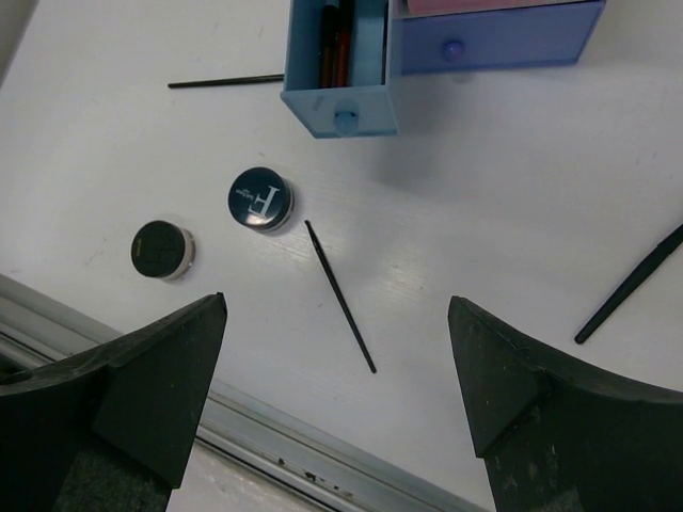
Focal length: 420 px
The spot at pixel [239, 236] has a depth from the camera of 0.45 m.
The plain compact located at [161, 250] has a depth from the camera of 0.44 m.
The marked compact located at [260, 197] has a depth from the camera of 0.42 m.
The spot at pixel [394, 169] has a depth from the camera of 0.42 m.
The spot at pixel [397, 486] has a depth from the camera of 0.38 m.
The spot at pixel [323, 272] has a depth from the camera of 0.42 m.
